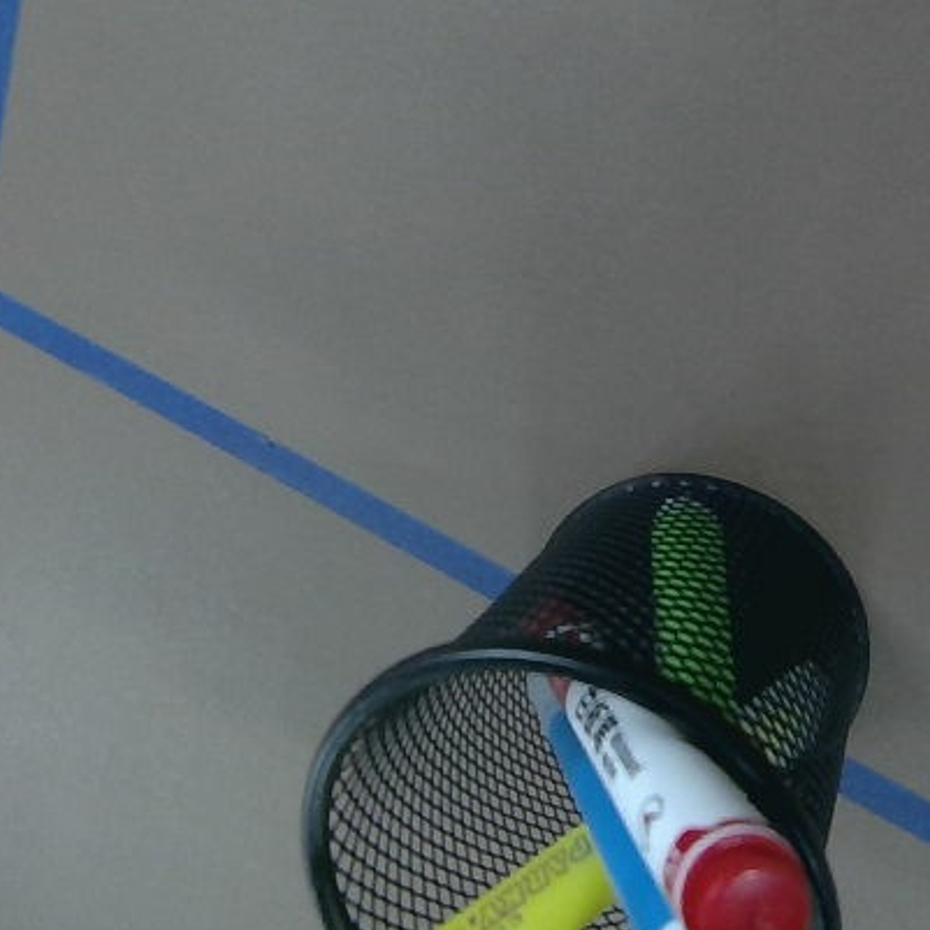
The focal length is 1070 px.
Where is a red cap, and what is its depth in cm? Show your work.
Position in the image: (743, 887)
Edge pixels: (683, 912), (807, 881)
Apparent size = √((807 - 683)² + (912 - 881)²) = 128 px
Actual size ≈ 1.4 cm
Distance from the camera = focal length · actual size / apparent size = 1070 · 1.4 / 128 = 11.7 cm
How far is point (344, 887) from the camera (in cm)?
18.8
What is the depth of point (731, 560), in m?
0.208
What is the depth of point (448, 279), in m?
0.251
